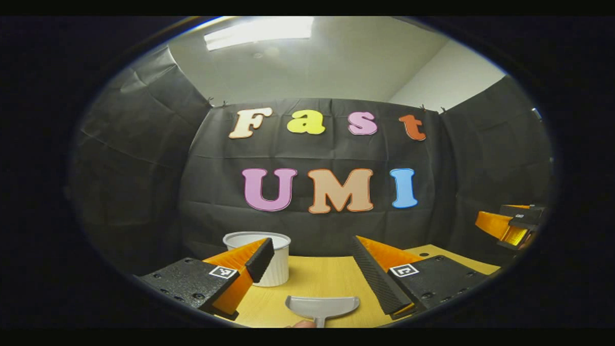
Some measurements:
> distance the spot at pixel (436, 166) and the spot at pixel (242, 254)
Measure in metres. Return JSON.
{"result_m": 0.890}
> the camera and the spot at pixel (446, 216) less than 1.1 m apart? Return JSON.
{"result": true}
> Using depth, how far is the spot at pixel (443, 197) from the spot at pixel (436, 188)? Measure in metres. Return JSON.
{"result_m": 0.070}
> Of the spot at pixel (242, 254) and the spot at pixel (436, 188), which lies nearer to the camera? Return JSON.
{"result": "spot at pixel (242, 254)"}
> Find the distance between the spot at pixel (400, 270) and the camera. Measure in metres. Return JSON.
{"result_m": 0.059}
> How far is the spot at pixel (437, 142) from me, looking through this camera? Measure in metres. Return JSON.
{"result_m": 0.644}
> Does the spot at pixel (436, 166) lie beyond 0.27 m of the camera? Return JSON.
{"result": true}
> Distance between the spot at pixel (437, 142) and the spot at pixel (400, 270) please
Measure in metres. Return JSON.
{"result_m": 0.906}
